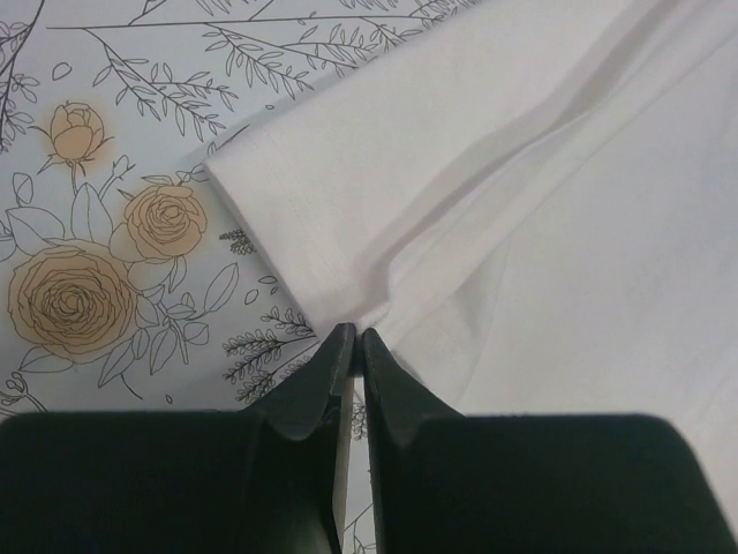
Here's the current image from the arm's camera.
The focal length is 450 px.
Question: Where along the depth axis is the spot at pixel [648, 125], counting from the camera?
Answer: 213 millimeters.

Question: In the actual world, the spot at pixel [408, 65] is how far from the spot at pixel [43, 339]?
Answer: 162 millimeters.

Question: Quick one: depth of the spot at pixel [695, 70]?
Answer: 218 millimeters.

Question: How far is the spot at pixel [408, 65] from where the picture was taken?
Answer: 169 millimeters.

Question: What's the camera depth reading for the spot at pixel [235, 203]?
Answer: 153 millimeters.

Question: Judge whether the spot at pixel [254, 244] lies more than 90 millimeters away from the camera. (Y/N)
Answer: Y.

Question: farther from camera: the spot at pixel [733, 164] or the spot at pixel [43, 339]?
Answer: The spot at pixel [733, 164].

